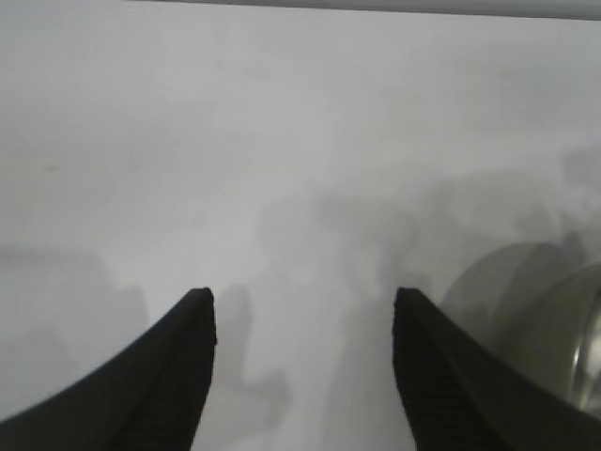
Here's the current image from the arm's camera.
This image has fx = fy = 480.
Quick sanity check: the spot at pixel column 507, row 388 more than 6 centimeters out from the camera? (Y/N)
Y

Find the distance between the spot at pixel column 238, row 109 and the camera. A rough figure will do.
28 centimeters

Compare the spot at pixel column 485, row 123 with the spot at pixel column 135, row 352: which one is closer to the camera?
the spot at pixel column 135, row 352

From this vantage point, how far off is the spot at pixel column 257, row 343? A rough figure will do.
25 centimeters

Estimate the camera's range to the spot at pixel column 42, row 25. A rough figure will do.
24 centimeters

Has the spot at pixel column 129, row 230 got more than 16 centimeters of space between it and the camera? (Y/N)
Y

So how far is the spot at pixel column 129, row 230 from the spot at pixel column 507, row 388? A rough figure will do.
20 centimeters

